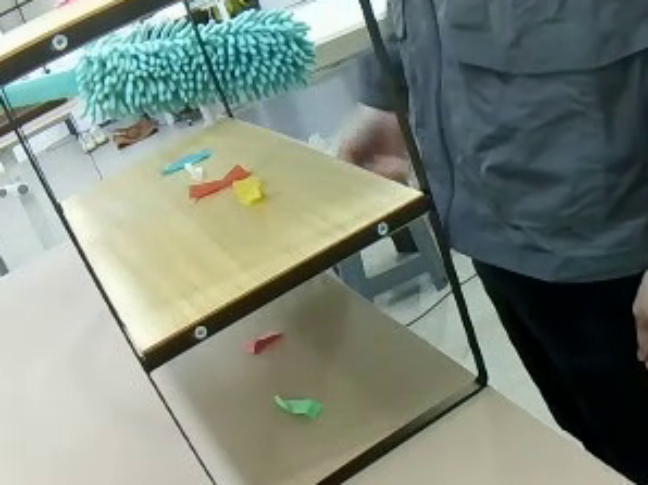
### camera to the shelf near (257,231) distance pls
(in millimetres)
It's roughly 531 mm from the lens.

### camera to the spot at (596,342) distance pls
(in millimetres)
It's roughly 748 mm from the lens.

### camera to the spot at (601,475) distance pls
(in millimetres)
It's roughly 443 mm from the lens.

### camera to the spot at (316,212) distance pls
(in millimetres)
It's roughly 525 mm from the lens.

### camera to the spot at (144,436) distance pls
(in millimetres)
It's roughly 658 mm from the lens.

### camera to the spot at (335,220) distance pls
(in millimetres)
It's roughly 500 mm from the lens.

